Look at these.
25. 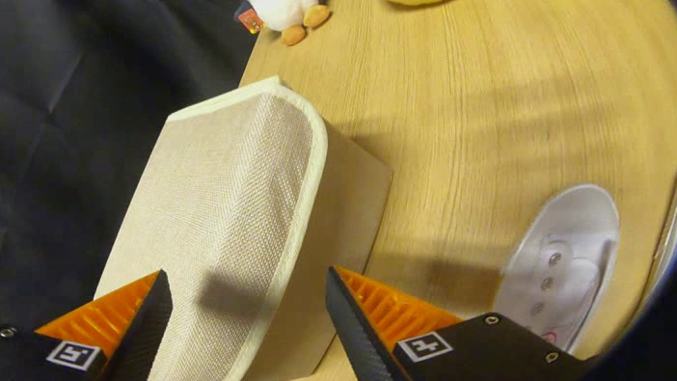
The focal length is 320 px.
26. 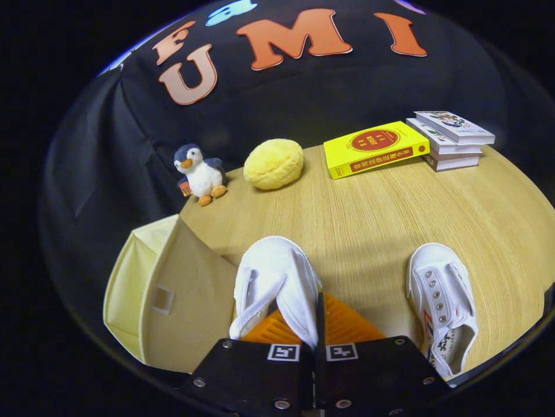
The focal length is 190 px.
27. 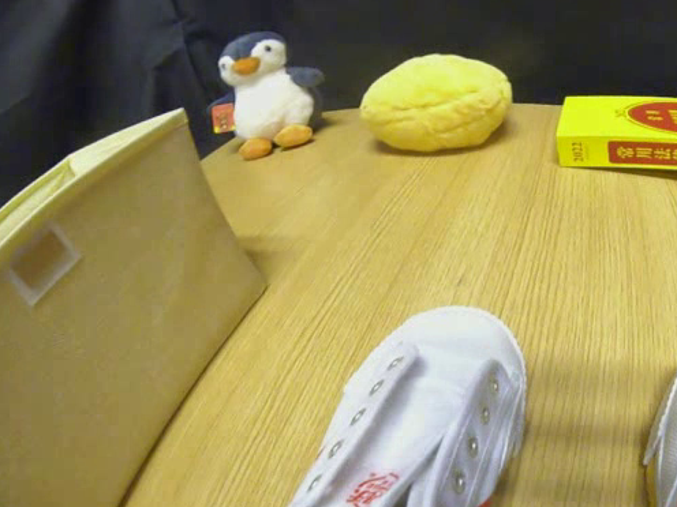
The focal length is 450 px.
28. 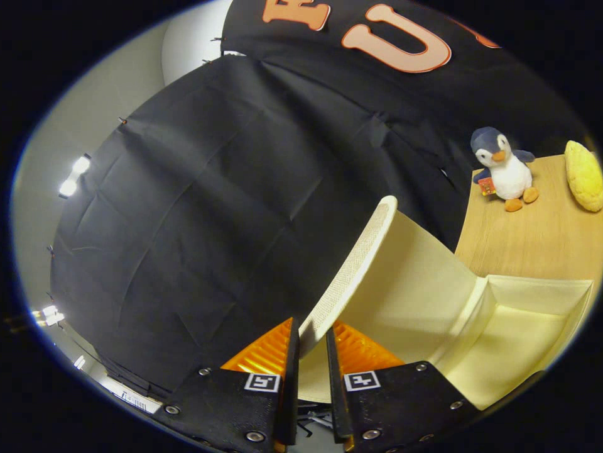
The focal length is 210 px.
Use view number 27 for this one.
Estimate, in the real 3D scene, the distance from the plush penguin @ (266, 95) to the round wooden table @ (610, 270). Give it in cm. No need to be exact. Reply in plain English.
Best guess: 52 centimeters.
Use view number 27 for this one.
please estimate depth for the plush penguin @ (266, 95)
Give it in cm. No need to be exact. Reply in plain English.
Approximately 60 centimeters.
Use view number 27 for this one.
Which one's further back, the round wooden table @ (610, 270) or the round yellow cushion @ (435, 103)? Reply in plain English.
I'd go with the round yellow cushion.
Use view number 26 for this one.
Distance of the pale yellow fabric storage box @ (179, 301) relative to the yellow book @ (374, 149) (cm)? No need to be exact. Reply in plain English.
Roughly 51 centimeters in a straight line.
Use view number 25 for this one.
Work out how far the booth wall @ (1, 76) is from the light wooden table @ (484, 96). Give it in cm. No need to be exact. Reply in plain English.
Estimated: 100 centimeters.
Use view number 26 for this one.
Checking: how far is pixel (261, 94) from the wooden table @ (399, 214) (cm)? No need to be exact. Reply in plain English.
Straight line: 64 centimeters.
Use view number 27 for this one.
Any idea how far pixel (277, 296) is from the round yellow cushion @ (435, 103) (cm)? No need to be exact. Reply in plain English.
Around 27 centimeters, point to point.
